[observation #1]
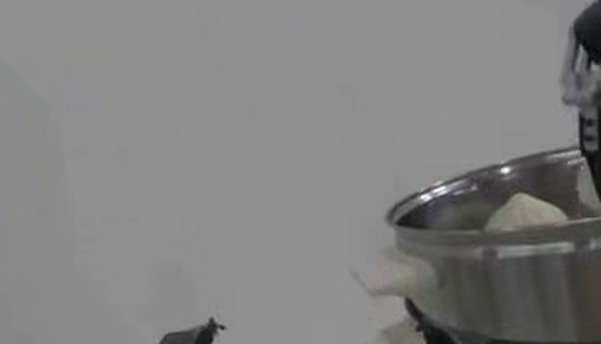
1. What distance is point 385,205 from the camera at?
approximately 71.5 centimeters
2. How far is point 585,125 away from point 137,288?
approximately 51.1 centimeters
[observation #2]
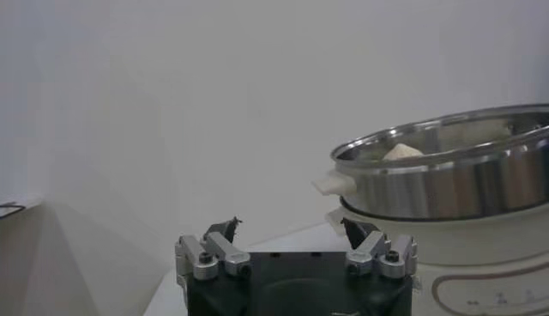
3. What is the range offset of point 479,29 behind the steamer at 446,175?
approximately 48.8 centimeters
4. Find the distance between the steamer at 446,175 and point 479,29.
approximately 72.9 centimeters
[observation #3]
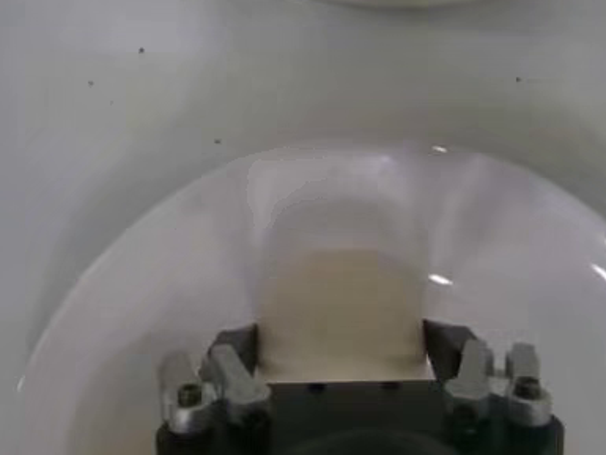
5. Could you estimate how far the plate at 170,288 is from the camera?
approximately 24.2 centimeters
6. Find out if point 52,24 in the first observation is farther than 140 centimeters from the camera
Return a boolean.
false
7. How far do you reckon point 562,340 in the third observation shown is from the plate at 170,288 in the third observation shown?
approximately 18.6 centimeters
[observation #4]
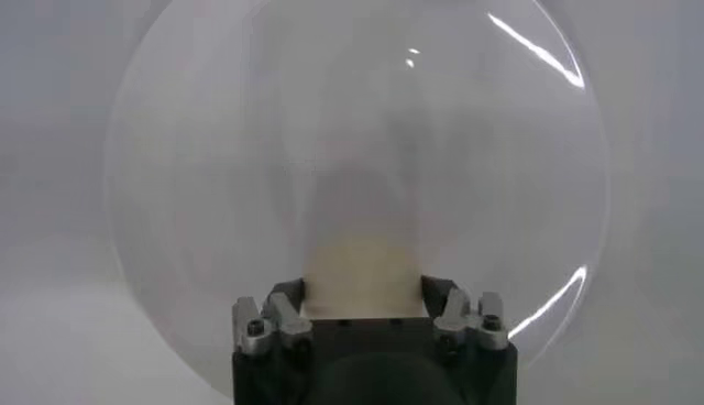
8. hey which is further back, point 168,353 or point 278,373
point 168,353
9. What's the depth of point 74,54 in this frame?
approximately 25.2 centimeters
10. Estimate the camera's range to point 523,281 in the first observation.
approximately 30.1 centimeters
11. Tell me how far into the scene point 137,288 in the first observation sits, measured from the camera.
approximately 65.1 centimeters
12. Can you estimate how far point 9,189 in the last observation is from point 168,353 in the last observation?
approximately 15.4 centimeters
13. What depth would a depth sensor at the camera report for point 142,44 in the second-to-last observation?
approximately 27.2 centimeters
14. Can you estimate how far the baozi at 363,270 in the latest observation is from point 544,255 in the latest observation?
approximately 12.3 centimeters
